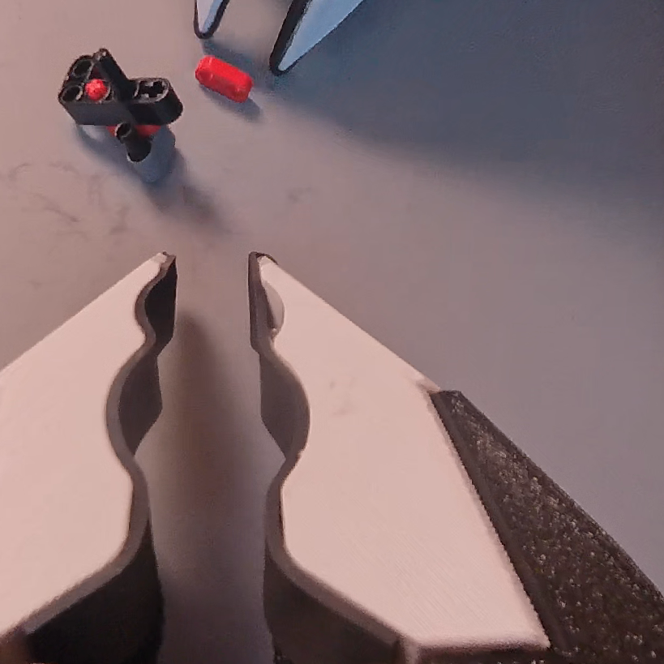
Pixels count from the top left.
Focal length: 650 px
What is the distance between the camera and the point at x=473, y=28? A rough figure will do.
Roughly 0.22 metres from the viewpoint.

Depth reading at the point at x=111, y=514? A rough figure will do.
Around 0.07 metres.

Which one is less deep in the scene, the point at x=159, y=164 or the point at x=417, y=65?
The point at x=159, y=164, by the look of it.

